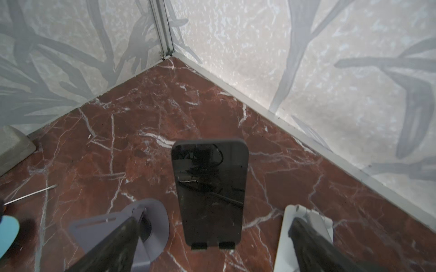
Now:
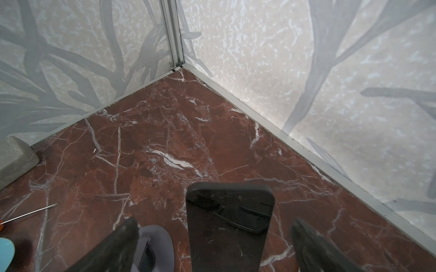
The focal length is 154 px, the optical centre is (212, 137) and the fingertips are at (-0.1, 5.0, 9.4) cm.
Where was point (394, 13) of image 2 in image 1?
out of view
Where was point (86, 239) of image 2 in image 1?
[86, 214]
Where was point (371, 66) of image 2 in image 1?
[341, 38]
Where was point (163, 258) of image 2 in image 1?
[159, 226]
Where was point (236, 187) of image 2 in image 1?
[215, 142]
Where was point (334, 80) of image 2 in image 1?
[310, 55]
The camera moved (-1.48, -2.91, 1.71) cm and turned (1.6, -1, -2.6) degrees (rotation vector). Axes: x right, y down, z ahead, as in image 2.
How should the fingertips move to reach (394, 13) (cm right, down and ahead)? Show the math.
In image 1: out of view, so can't triangulate
Depth ≈ 16.3 cm
Right of the camera ≈ 19.3 cm
Down from the camera ≈ -12.2 cm
From the fingertips = (right, down, depth) − fingertips = (19.3, -12.2, 16.3) − (-0.1, 5.0, 9.4) = (19.4, -17.2, 6.9) cm
Is that point where the fingertips would close? no
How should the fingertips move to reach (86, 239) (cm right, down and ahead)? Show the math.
In image 1: (86, 214)
Lens distortion: small
Corrected for the turn = (86, 214) rotated by (-1.6, 1, 2.6) degrees = (85, 213)
Shift in y = 213 − 239 = -26 px
Pixels from centre = 213 − 137 = 76 px
Depth = (focal length × move down − pixels from centre × move ahead) / shift = (154 × (-2.91) − 76 × 1.71) / (-26) = (-448.14 − 129.96) / (-26) = -578.1 / (-26) = 22.2 cm
Right of the camera ≈ -18.3 cm
Down from the camera ≈ 13.9 cm
From the fingertips = (right, down, depth) − fingertips = (-18.3, 13.9, 22.2) − (-0.1, 5.0, 9.4) = (-18.2, 8.9, 12.8) cm
Is that point where the fingertips would close? no
